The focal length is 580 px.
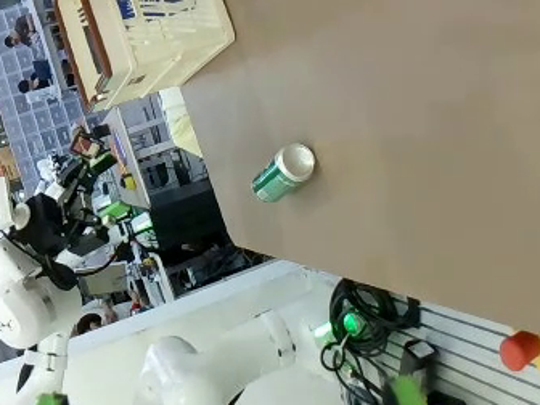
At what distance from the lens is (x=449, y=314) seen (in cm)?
76.9

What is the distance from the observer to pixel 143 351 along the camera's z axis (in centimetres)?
188.5

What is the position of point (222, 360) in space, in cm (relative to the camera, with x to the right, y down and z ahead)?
(-7.8, 27.3, 97.9)

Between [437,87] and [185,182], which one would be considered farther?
[185,182]

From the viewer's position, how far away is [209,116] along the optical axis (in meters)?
1.037

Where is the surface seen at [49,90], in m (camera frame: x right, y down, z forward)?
(-2.086, -1.083, 5.213)

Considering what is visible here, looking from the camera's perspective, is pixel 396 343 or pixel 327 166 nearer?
pixel 327 166

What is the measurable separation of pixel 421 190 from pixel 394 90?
3.82 inches

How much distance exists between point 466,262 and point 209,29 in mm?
491

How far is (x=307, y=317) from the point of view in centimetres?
102.0

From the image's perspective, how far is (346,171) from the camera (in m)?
0.666

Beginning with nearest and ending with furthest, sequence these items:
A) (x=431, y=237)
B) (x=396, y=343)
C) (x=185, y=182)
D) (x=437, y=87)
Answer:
(x=437, y=87)
(x=431, y=237)
(x=396, y=343)
(x=185, y=182)

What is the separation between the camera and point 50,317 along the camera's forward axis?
85.7 cm

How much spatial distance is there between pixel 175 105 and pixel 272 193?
822 mm

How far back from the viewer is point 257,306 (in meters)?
2.010

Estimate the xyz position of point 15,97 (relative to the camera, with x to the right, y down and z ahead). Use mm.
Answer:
(-2383, -1015, 5078)

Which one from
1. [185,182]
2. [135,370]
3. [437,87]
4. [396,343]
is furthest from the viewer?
[185,182]

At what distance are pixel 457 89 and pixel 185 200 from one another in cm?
255.9

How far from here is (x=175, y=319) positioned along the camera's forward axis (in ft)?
6.263

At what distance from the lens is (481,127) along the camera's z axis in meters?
0.445

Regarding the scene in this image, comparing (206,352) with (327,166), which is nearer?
(327,166)

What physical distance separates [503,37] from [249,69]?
471mm

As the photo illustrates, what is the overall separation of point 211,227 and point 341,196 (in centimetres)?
237.8
